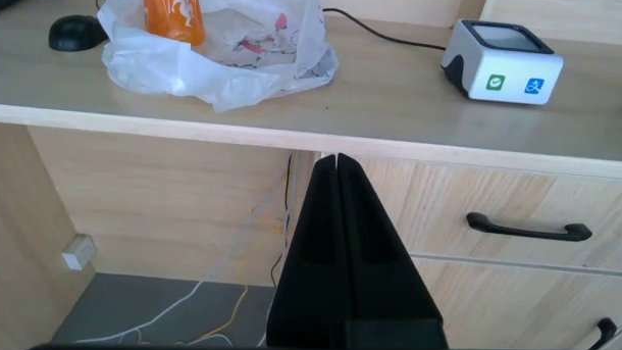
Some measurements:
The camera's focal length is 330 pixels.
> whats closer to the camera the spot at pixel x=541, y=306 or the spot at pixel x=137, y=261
the spot at pixel x=541, y=306
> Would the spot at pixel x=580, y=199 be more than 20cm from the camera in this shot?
yes
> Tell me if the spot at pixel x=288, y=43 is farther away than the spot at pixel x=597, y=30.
no
